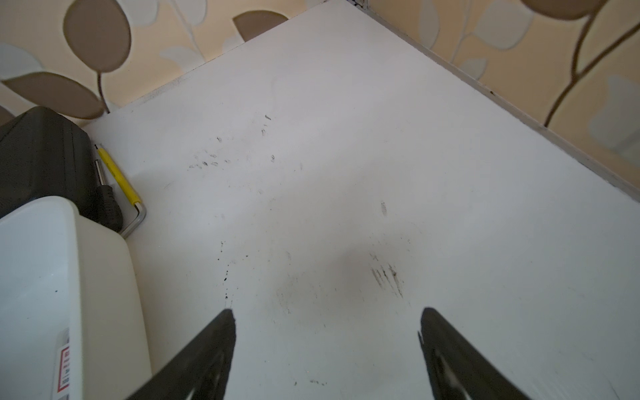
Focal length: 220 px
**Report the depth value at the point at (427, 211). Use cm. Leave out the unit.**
21

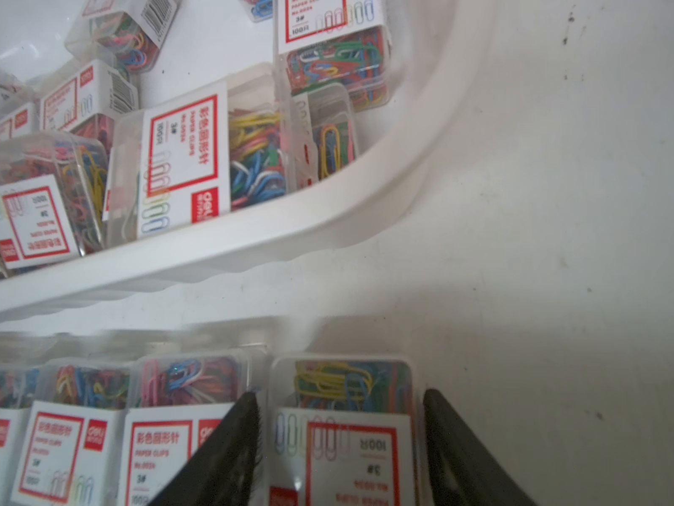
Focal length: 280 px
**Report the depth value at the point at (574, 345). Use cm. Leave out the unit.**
10

